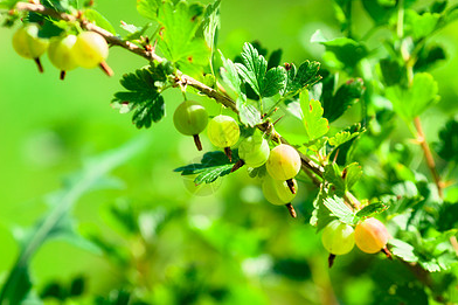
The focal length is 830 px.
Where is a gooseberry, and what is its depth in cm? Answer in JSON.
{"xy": [191, 119], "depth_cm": 34.4}
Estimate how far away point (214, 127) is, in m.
0.342
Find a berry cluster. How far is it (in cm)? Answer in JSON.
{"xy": [62, 49], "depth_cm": 33.5}
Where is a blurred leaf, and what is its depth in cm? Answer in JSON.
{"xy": [143, 95], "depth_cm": 35.0}
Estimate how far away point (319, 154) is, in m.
0.364
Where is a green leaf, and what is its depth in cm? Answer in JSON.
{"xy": [184, 37], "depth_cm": 34.4}
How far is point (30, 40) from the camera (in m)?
0.338
